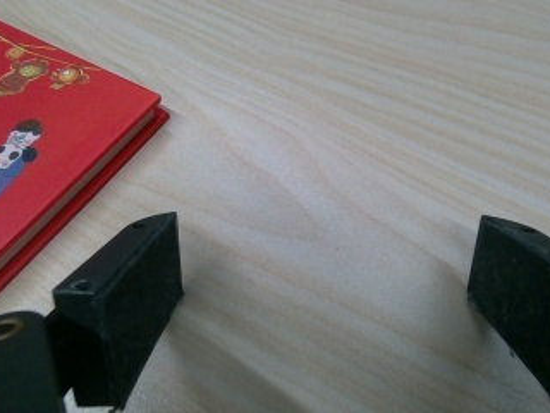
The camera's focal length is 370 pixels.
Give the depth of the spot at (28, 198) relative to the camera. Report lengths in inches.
The spot at (28, 198) is at a depth of 4.1 in.
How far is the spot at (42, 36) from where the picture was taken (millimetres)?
The spot at (42, 36) is at a depth of 157 mm.
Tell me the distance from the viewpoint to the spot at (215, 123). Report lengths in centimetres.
Relative to the camera, the spot at (215, 123) sits at a depth of 13.1 cm.
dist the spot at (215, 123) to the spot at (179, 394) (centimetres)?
Between the spot at (215, 123) and the spot at (179, 394), the distance is 8.5 cm.
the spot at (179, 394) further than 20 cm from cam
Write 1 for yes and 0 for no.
0
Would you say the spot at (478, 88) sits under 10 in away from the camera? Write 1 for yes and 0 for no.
1
